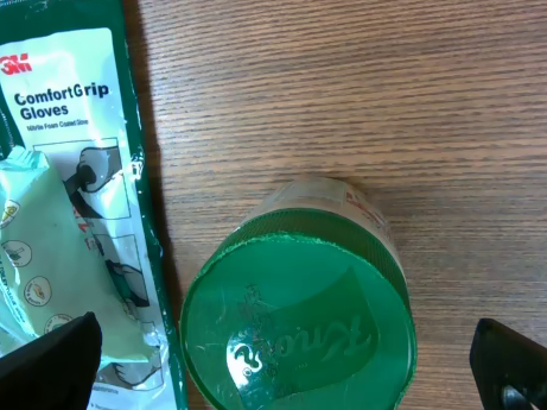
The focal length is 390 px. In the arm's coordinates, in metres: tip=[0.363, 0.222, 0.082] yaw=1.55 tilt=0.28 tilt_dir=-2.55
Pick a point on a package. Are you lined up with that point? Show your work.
Package: at (21, 82)
Going straight down, the gripper lands at: (288, 325)
Offset right in the picture ~ -0.138 m
Offset up in the picture ~ 0.068 m
Picture right, in the arm's axes = (cos(yaw), sin(yaw)) = (cos(1.55), sin(1.55)) = (0.021, 1.000)
Picture up, in the arm's axes = (-sin(yaw), cos(yaw)) = (-1.000, 0.021)
Move = offset right * picture right + offset up * picture up = -0.138 * (0.021, 1.000) + 0.068 * (-1.000, 0.021) = (-0.071, -0.137) m
New position = tip + move = (0.363, 0.222) + (-0.071, -0.137) = (0.292, 0.085) m
Length of the move = sqrt((-0.071)**2 + (-0.137)**2) = 0.154 m
Lined up (within 0.02 m)? 0.154 >= 0.02, so no
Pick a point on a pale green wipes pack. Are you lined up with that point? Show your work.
Pale green wipes pack: at (17, 248)
Going straight down, the gripper lands at: (288, 325)
Offset right in the picture ~ -0.123 m
Offset up in the picture ~ -0.003 m
Picture right, in the arm's axes = (cos(yaw), sin(yaw)) = (cos(1.55), sin(1.55)) = (0.021, 1.000)
Picture up, in the arm's axes = (-sin(yaw), cos(yaw)) = (-1.000, 0.021)
Move = offset right * picture right + offset up * picture up = -0.123 * (0.021, 1.000) + (-0.003) * (-1.000, 0.021) = (0.000, -0.123) m
New position = tip + move = (0.363, 0.222) + (0.000, -0.123) = (0.363, 0.099) m
Length of the move = sqrt(0.000**2 + (-0.123)**2) = 0.123 m
Lined up (within 0.02 m)? 0.123 >= 0.02, so no
